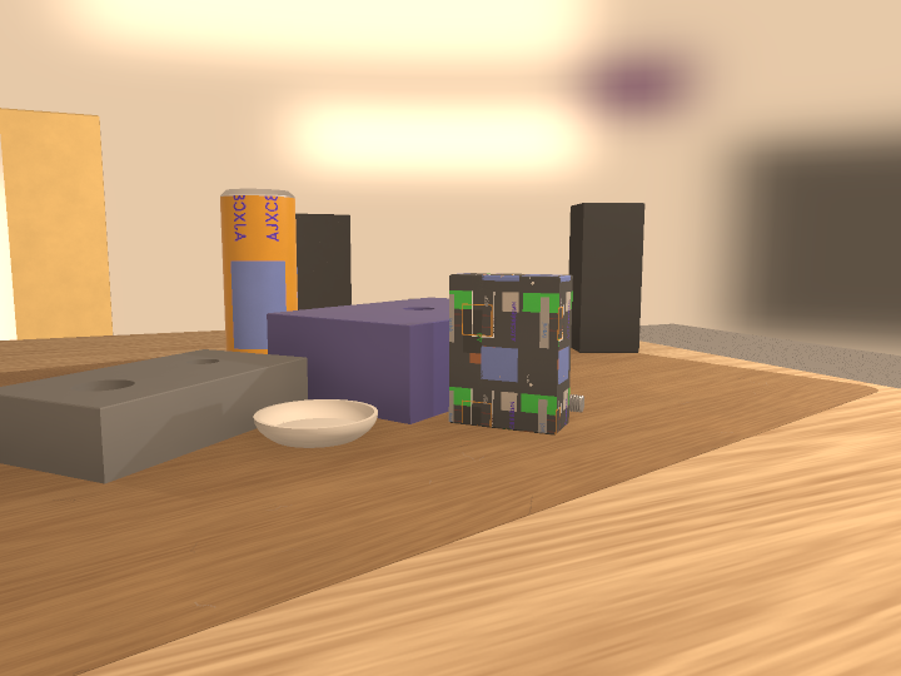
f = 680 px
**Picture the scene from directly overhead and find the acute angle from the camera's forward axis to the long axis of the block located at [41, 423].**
About 24 deg

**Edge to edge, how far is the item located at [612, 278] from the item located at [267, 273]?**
About 25 cm

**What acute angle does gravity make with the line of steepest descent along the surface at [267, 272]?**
About 0 deg

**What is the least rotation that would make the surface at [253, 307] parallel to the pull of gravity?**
About 0 deg

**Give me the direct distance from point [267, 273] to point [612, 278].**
About 30 cm

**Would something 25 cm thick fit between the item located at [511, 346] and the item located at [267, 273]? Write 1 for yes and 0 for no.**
0

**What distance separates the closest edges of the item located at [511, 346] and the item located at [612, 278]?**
About 25 cm

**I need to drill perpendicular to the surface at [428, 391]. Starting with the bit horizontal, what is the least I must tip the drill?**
About 0 deg

